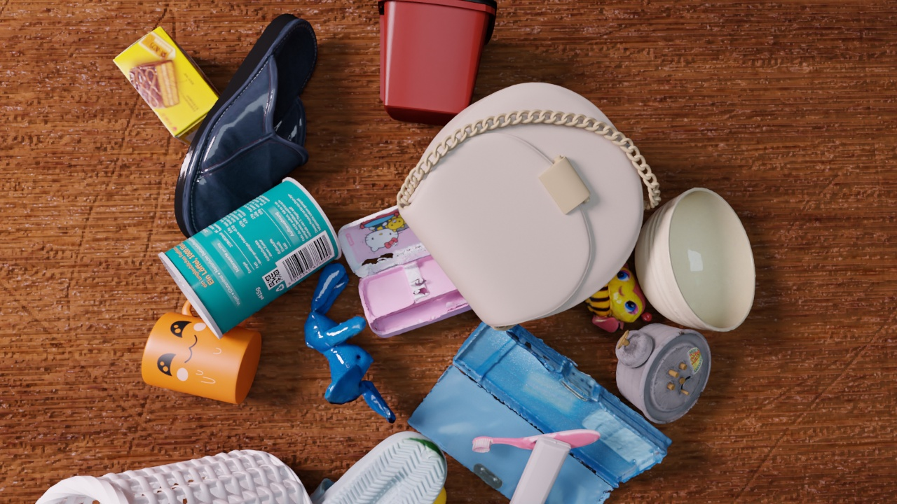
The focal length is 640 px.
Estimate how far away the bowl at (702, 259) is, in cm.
68.7
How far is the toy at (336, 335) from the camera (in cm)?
66.8
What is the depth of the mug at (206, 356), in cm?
68.1
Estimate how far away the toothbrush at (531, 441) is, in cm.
66.5
